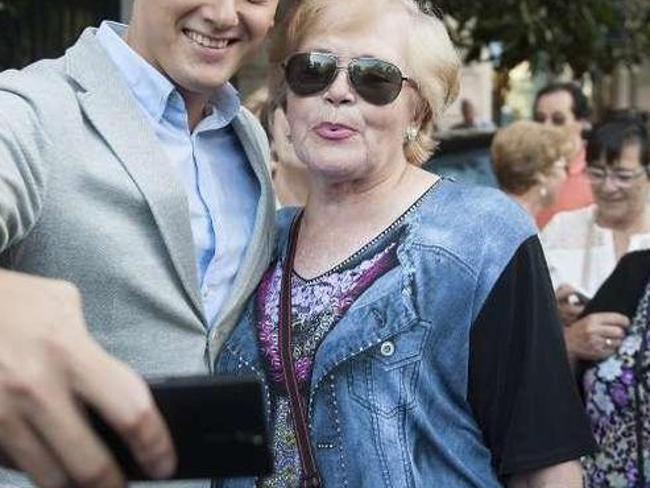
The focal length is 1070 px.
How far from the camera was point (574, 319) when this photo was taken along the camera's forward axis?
331cm

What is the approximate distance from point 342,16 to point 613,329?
1.23 metres

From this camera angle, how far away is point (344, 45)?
6.76 ft

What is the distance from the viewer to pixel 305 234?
2.17m

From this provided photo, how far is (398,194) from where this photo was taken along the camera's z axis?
2099 millimetres

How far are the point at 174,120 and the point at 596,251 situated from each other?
2367 millimetres

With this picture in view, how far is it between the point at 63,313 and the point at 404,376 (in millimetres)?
1119

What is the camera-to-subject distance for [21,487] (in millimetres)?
1787

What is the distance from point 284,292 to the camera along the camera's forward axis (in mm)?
2039

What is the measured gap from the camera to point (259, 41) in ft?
7.12

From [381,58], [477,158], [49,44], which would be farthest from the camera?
[49,44]

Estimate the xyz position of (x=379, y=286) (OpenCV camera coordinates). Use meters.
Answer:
(0.10, 0.08, 1.93)

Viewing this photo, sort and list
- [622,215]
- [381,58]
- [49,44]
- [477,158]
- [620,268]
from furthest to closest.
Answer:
1. [49,44]
2. [477,158]
3. [622,215]
4. [620,268]
5. [381,58]

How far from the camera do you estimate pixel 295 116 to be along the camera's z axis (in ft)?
6.94

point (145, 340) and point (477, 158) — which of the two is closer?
point (145, 340)

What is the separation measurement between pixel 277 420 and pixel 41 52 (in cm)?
689

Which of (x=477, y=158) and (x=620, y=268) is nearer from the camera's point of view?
(x=620, y=268)

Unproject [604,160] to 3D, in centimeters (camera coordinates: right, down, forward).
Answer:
(108, -32, 410)

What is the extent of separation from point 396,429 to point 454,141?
180 inches

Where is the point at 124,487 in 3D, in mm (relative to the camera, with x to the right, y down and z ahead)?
(-162, 197, 871)

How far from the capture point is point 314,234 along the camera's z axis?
2.14 meters

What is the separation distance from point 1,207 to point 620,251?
3.02 meters

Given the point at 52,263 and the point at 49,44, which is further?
the point at 49,44
